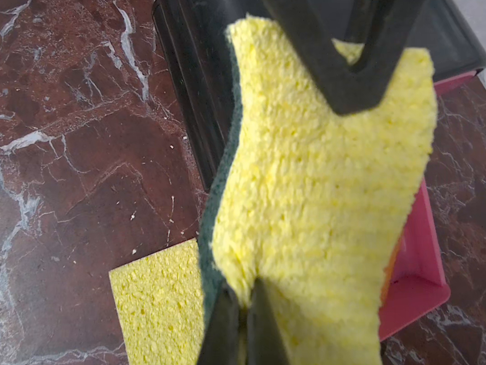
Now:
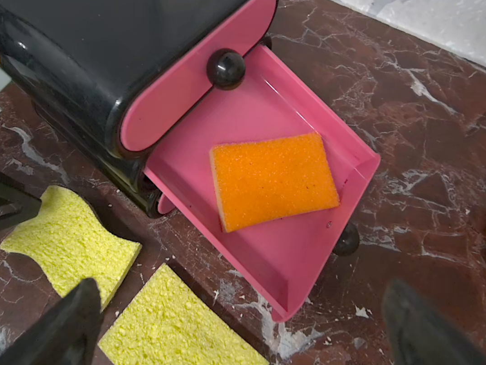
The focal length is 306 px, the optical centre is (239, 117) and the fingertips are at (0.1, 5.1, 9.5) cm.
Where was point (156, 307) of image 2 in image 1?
[170, 275]
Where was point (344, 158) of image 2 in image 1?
[407, 257]
